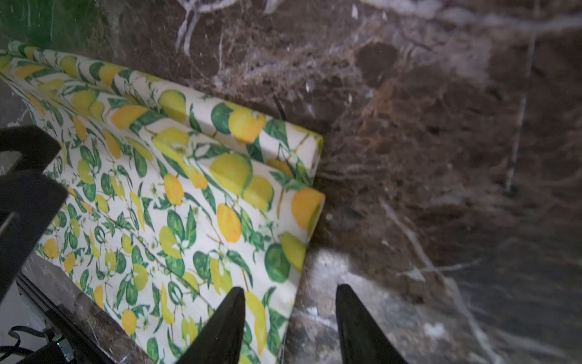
- What lateral offset do the fingertips have to make up to be aligned with the cloth @ [188, 215]? Tell me briefly.
- I'd say 69 mm to the left.
- Work out how far the cloth @ [188, 215] is from the camera's viewpoint. Tell me briefly.
- Around 140 mm.
- How much do I need to move up or down, in my own frame, to center the gripper on the cloth @ [188, 215]? Tell me briefly.
- Nudge it 4 mm up.
